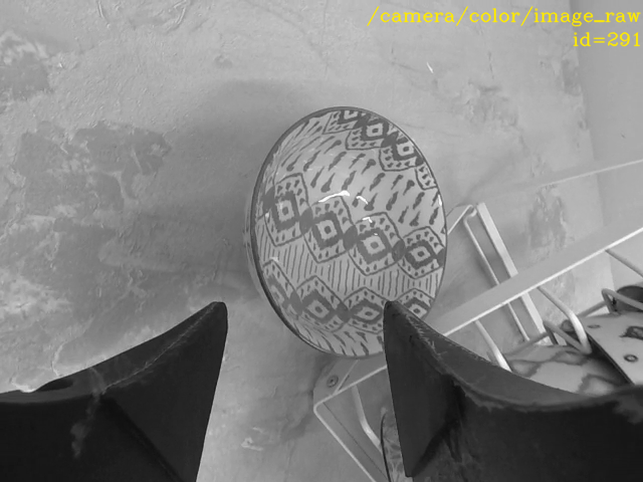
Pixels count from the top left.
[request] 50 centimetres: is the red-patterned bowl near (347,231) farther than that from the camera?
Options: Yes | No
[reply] No
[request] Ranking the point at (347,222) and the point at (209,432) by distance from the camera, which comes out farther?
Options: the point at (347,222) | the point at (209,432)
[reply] the point at (347,222)
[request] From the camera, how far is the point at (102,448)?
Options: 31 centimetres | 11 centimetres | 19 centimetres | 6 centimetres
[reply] 6 centimetres
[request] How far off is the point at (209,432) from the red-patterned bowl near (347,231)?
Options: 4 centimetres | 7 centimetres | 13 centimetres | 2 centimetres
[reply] 13 centimetres
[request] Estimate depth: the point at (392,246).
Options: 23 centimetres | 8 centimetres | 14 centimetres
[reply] 23 centimetres
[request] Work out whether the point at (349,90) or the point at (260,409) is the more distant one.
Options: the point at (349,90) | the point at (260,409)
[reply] the point at (349,90)
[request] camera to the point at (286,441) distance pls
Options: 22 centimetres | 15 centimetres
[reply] 22 centimetres
